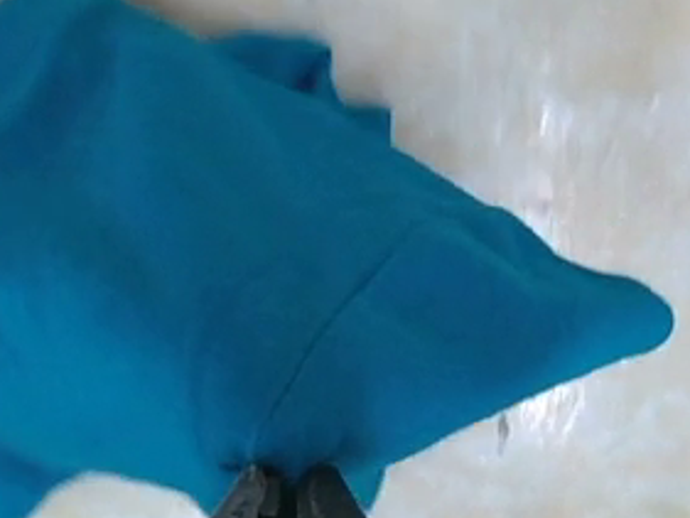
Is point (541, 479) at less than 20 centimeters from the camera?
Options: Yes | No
No

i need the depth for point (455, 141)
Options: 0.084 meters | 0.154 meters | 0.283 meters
0.283 meters

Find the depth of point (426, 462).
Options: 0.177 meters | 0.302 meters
0.302 meters

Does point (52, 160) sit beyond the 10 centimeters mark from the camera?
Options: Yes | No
Yes

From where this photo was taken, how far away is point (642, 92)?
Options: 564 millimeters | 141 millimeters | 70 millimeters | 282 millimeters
282 millimeters

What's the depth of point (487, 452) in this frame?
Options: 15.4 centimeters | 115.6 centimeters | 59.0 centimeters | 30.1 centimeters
30.1 centimeters

